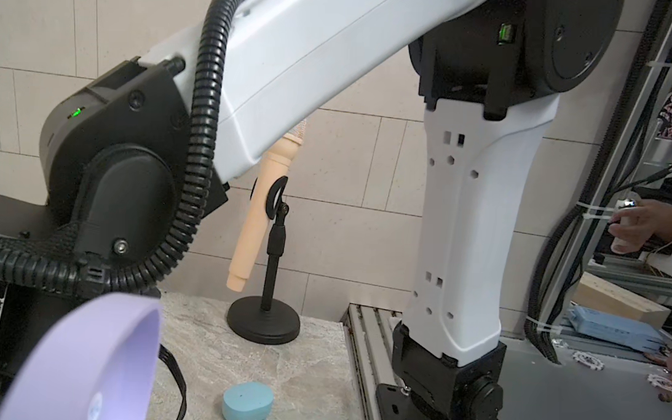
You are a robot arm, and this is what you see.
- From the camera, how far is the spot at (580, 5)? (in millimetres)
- 267mm
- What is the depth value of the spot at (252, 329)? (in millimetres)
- 578mm
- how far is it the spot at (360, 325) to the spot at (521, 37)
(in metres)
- 0.505m
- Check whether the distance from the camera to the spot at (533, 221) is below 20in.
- no
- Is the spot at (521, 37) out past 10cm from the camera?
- yes
